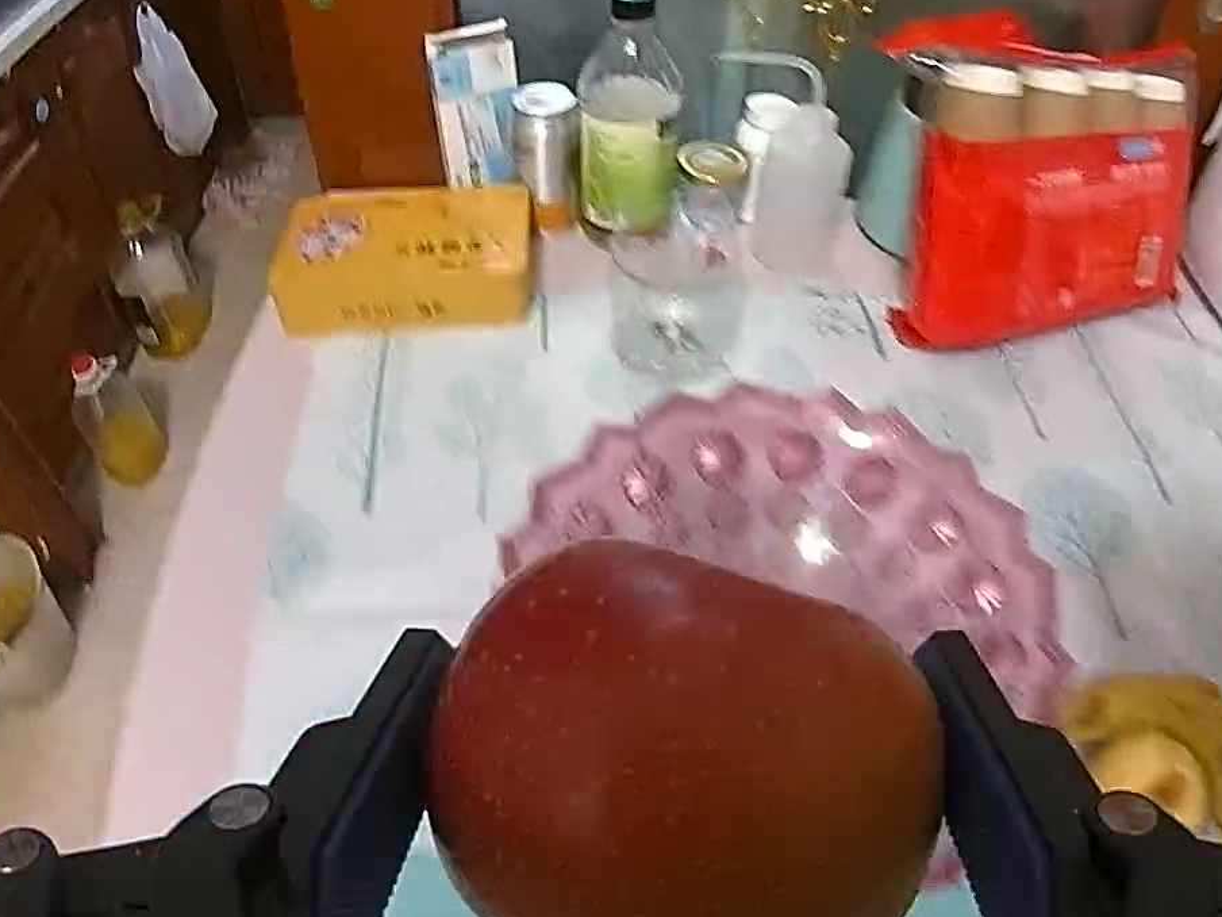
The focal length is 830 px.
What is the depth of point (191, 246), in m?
1.64
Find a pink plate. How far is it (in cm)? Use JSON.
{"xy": [815, 495], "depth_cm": 45.8}
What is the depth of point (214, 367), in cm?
148.5
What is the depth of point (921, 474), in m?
0.44
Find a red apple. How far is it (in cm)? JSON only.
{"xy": [680, 764], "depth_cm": 7.3}
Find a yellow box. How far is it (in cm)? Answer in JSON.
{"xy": [380, 257], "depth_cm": 53.6}
